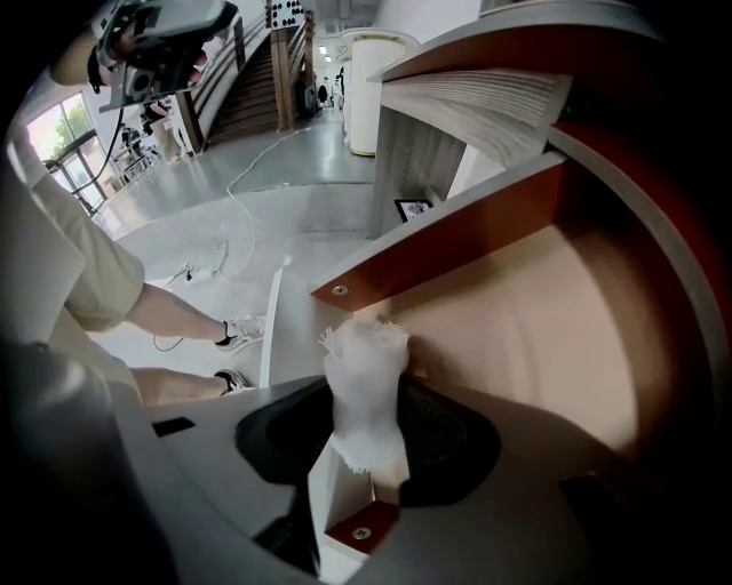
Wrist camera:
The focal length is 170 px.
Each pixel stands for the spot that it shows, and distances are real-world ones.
- What is the distance between the spot at pixel <247, 337> and the spot at pixel <471, 243>, measured point to point? Roughly is fine.
- The 3D distance between the spot at pixel <247, 337> and the spot at pixel <471, 243> comes to 72 cm.
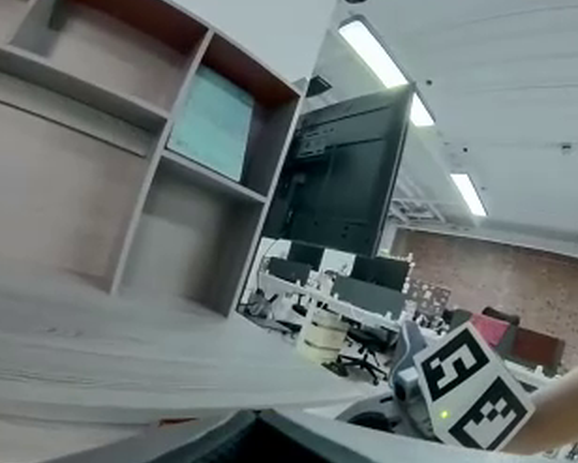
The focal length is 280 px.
- What is the distance between the spot at pixel <104, 375> and the shelf hutch at pixel <81, 117>, measured point to point? Roughly is fine.
- The 3D distance between the spot at pixel <104, 375> and the shelf hutch at pixel <81, 117> comes to 51 cm.
